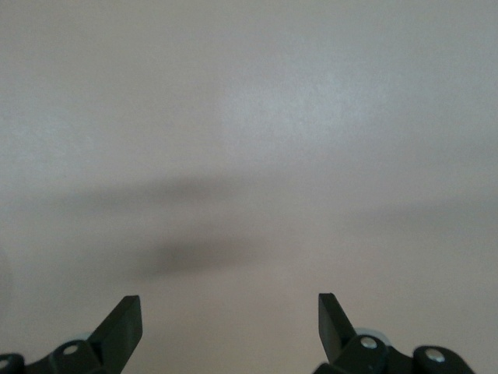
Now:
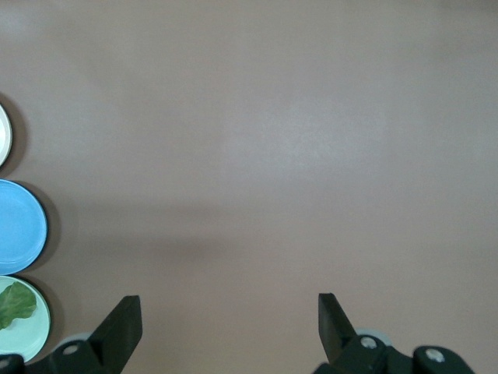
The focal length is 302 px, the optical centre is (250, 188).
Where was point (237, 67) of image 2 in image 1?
out of view
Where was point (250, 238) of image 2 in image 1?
[287, 247]
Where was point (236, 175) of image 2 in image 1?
[250, 149]
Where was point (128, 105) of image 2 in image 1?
[42, 57]
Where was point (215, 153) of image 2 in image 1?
[208, 116]
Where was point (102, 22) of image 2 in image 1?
out of view
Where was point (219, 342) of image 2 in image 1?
out of view
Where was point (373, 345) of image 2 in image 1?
on the gripper
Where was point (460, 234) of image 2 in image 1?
out of view
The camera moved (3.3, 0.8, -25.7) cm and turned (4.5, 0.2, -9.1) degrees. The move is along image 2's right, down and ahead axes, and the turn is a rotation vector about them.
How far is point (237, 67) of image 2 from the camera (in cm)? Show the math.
Match in image 1: out of view, so can't triangulate
Estimated depth ≈ 61.6 cm
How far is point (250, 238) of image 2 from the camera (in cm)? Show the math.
Match in image 1: (287, 247)
Lens distortion: small
With the camera's turn undone = (287, 247) rotated by (-4.5, -0.2, 9.1) degrees = (275, 277)
Disparity in y = 277 − 238 = 39 px
Pixels from centre = 277 − 188 = 89 px
Depth = (focal length × move down − pixels from centre × move ahead) ÷ disparity = (302 × 0.8 − 89 × (-25.7)) ÷ 39 = (241.6 − (-2287.3)) ÷ 39 = 2528.9 ÷ 39 = 64.8 cm
